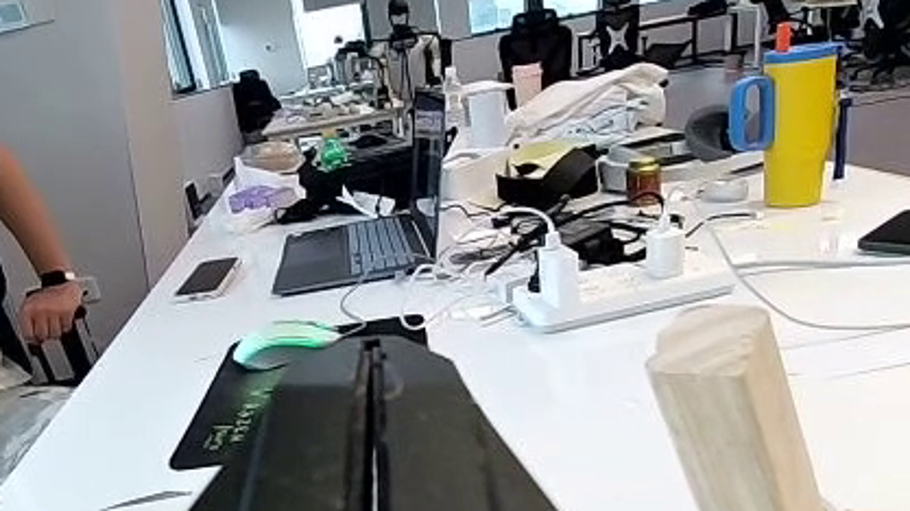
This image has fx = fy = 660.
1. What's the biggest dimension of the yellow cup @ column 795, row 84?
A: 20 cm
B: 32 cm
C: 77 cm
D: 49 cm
A
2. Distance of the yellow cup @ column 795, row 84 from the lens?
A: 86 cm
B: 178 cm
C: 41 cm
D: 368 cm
A
